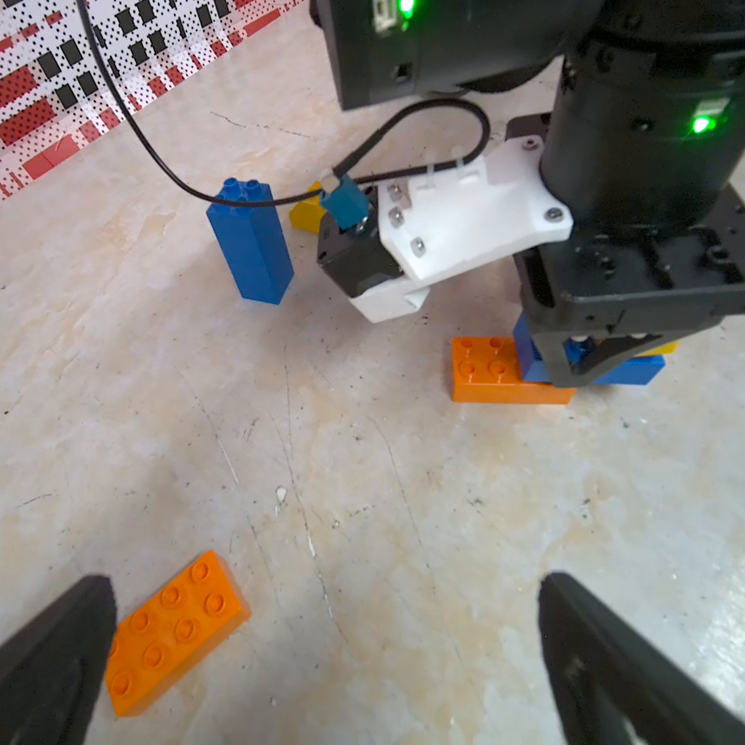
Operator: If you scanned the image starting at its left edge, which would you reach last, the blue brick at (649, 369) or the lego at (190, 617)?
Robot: the blue brick
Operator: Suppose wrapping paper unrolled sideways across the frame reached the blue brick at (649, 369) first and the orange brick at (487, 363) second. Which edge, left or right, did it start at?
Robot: right
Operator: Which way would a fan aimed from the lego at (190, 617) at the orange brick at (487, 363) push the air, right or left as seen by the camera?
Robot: right
